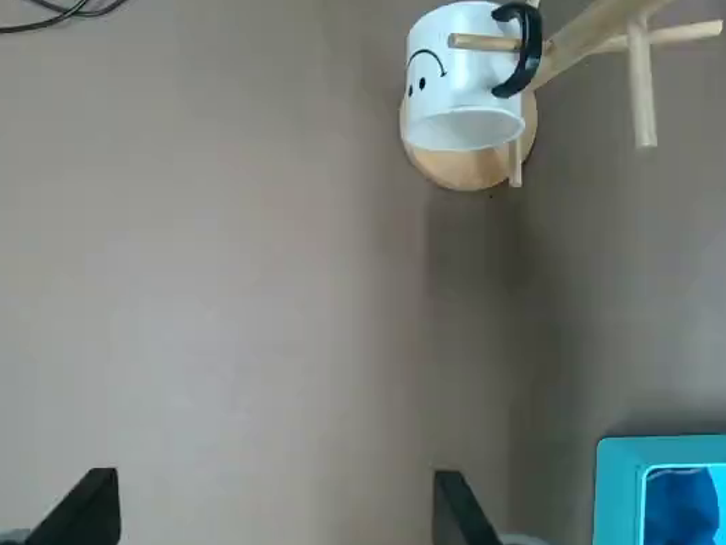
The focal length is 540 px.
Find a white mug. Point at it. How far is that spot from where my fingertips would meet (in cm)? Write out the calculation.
Where the fingertips would meet: at (279, 478), depth: about 15.6 cm
White mug: at (462, 97), depth: about 38.2 cm
Forward = object depth - fingertip depth = 38.2 - 15.6 = 22.6 cm
Right of the fingertips: about 12.0 cm
Down from the fingertips: about -20.0 cm
Straight-line distance = sqrt(forward^2 + right^2 + down^2) = sqrt(22.6^2 + 12.0^2 + (-20.0)^2) = 32.5 cm
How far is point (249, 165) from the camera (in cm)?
59.4
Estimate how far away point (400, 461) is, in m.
0.637
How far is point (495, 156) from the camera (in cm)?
58.5
